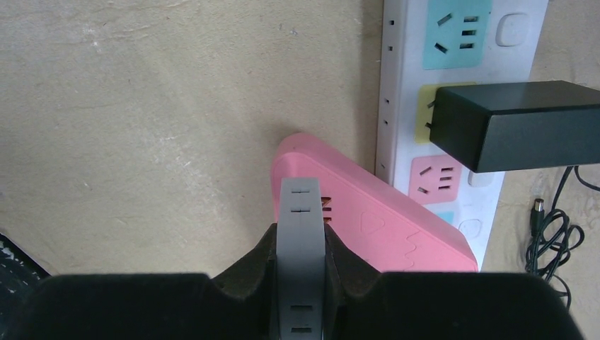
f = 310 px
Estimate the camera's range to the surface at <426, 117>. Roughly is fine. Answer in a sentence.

The depth of the surface at <426, 117> is 17 centimetres.

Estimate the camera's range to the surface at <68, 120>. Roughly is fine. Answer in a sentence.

The depth of the surface at <68, 120> is 17 centimetres.

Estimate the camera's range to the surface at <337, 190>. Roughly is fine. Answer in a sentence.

The depth of the surface at <337, 190> is 16 centimetres.

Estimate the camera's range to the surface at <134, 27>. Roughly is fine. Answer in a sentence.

The depth of the surface at <134, 27> is 16 centimetres.

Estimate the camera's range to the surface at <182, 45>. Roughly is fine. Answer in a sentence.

The depth of the surface at <182, 45> is 16 centimetres.

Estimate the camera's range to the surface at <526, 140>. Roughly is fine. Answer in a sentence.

The depth of the surface at <526, 140> is 14 centimetres.

